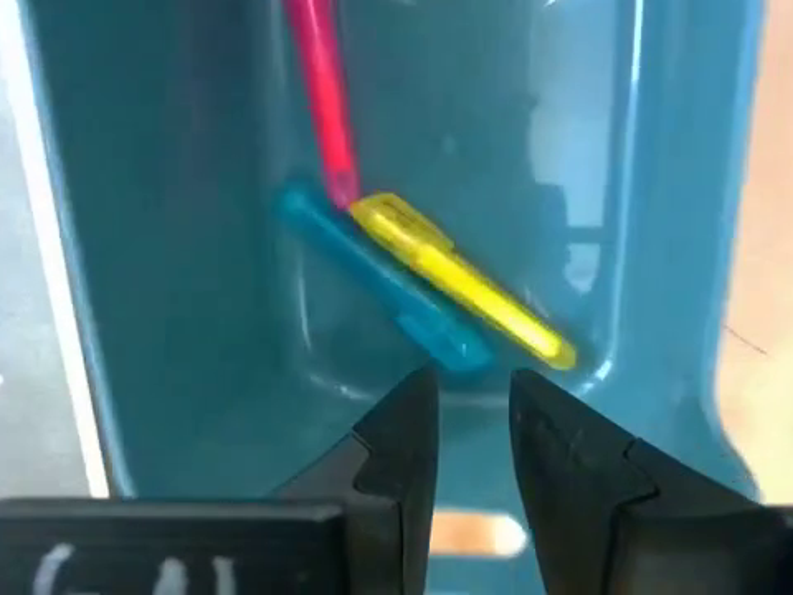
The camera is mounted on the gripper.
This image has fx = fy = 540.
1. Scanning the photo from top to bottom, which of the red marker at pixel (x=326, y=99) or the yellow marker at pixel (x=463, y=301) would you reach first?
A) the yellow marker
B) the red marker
B) the red marker
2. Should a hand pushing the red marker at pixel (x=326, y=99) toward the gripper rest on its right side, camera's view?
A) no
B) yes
A) no
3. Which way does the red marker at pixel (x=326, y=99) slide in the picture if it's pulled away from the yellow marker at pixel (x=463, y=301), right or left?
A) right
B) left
B) left
